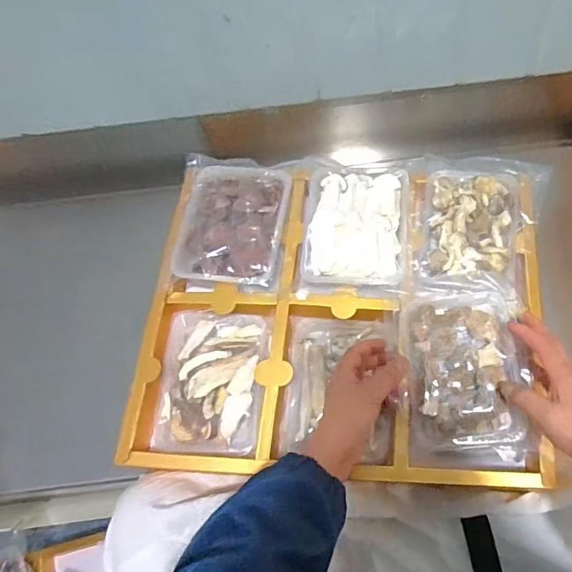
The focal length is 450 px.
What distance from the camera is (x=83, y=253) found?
91.5cm

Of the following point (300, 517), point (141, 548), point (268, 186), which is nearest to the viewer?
point (300, 517)

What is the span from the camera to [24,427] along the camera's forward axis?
78.2 cm

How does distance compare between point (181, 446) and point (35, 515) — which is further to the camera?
point (35, 515)

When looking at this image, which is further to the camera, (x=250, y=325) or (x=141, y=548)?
(x=250, y=325)

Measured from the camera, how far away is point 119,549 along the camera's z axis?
0.466 meters

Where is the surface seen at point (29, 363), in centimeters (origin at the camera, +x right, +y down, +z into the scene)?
(-40.5, 13.4, 81.5)

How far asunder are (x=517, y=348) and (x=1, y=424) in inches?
29.71

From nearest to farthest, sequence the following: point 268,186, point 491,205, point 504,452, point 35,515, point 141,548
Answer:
point 504,452 < point 141,548 < point 491,205 < point 268,186 < point 35,515

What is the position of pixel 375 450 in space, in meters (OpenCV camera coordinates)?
(0.097, 0.178, 0.460)

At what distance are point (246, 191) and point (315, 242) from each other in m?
0.115

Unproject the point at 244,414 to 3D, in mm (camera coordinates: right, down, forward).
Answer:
(-42, 145, 506)

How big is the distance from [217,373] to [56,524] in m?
0.644

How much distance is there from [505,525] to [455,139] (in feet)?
2.052

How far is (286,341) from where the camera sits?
0.524 m

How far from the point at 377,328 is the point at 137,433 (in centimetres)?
28.5

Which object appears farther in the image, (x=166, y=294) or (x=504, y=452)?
(x=166, y=294)

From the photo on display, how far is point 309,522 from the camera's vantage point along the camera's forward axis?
34.3 cm

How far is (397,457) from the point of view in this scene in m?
0.437

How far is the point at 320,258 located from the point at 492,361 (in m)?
0.232

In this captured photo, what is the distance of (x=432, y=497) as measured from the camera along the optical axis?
479 mm

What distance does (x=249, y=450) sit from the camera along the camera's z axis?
492 mm

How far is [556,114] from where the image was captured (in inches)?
26.76
